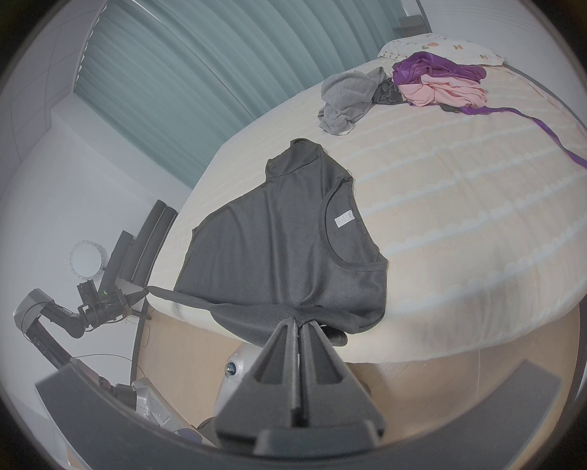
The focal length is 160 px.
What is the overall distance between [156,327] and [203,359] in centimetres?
116.3

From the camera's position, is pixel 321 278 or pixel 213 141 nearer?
pixel 321 278

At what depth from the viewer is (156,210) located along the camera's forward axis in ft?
6.214

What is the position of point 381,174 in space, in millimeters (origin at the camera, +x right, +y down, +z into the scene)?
(159, -110, 265)

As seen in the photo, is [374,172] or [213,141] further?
[213,141]

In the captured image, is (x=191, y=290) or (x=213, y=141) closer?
(x=191, y=290)

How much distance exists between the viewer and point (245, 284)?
307 millimetres

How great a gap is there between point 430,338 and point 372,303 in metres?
0.080

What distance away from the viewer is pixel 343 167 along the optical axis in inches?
12.78

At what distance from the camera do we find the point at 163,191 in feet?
6.693

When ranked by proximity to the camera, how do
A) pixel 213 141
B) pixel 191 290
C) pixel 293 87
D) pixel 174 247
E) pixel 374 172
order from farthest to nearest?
pixel 213 141, pixel 293 87, pixel 174 247, pixel 191 290, pixel 374 172

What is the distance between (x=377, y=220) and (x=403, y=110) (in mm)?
348

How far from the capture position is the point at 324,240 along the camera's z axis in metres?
0.262

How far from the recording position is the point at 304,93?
0.904m

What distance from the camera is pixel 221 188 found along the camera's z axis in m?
0.672

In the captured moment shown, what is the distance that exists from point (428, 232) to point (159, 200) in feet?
9.204

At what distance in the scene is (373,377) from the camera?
0.404m

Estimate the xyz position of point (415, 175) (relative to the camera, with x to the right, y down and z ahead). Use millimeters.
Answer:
(203, -98, 225)

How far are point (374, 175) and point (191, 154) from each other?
238.4 centimetres

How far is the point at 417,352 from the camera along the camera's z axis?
134 mm

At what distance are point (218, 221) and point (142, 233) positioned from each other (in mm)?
2110

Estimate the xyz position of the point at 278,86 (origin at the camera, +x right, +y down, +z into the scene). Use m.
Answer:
(-0.137, -1.340, 1.172)

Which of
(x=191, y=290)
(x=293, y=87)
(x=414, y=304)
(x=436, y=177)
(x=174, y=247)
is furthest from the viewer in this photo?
(x=293, y=87)
